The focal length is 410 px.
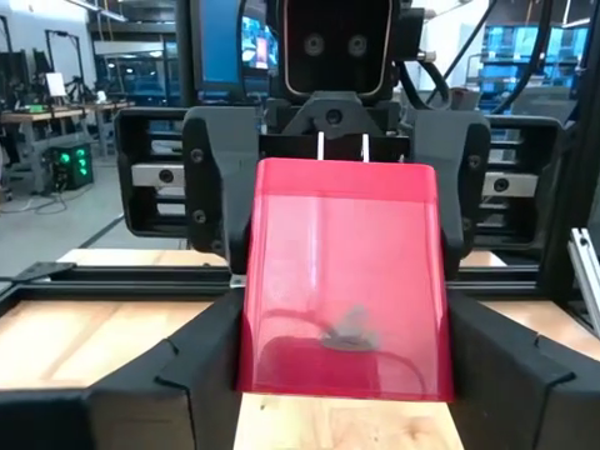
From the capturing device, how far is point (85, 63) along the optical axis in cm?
520.3

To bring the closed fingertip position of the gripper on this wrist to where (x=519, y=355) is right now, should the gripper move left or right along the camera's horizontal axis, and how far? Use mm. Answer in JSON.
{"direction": "right", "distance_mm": 27}

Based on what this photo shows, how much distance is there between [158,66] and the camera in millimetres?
5432

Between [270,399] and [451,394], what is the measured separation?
1.045ft

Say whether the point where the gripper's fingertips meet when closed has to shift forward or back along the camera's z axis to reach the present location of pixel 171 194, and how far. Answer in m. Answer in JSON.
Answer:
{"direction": "forward", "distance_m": 0.077}

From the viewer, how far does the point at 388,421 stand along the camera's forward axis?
0.349m

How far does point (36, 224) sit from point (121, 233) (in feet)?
2.569

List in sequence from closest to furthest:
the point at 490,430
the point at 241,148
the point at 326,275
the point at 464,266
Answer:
the point at 490,430 < the point at 326,275 < the point at 241,148 < the point at 464,266

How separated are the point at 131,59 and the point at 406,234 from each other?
20.039 feet

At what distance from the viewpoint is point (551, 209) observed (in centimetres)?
54.2

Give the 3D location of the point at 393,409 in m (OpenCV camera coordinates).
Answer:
(0.084, 0.167, 0.364)

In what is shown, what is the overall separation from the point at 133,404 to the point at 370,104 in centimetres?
16.9

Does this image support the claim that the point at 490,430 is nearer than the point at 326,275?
Yes

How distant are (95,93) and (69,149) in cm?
141.1

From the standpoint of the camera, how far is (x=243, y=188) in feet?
0.443

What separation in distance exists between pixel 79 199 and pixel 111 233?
1140mm

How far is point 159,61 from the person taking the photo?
542.5 cm

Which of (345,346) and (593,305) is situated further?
(593,305)

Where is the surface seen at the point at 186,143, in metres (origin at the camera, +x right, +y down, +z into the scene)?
(-0.045, -0.032, 0.161)

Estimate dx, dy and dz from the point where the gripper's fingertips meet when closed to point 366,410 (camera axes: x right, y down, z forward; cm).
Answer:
(5.1, 14.7, 25.2)

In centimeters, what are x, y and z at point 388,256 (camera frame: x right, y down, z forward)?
(2.1, 0.8, 9.7)

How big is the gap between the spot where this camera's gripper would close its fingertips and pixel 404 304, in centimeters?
2.3

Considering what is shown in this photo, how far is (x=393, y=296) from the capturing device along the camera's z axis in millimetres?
93

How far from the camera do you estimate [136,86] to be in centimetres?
545.1

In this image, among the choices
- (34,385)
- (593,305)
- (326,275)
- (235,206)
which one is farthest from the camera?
(593,305)

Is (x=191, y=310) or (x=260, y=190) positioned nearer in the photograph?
(x=260, y=190)

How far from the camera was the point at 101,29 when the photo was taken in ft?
17.236
